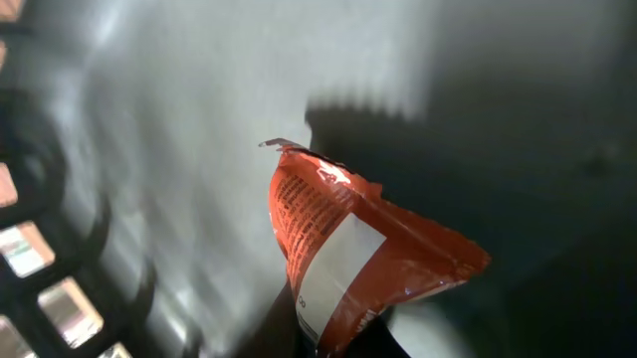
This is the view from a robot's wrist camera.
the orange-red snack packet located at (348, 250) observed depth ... 6.2 centimeters.
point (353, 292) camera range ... 6.0 centimeters.
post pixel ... Not visible.
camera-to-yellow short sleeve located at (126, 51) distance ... Can't see any yellow short sleeve.
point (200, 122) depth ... 10.1 centimeters.
